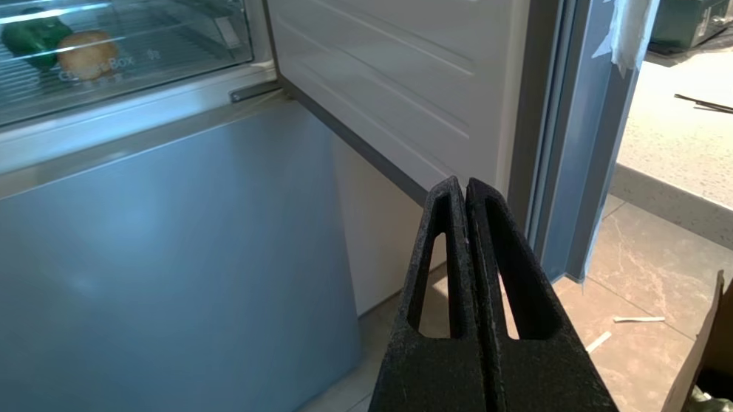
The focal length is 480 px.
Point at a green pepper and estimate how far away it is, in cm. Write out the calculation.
Pixel: (32, 36)
Edge pixels: (23, 56), (46, 17)
Apparent size = √((46 - 23)² + (56 - 17)²) = 45 px
Real size ≈ 5.9 cm
Distance from the camera = focal length × real size / apparent size = 480 × 5.9 / 45 = 62.9 cm
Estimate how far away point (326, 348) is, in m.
1.146
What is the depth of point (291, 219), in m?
0.902
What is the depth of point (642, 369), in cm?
128.3
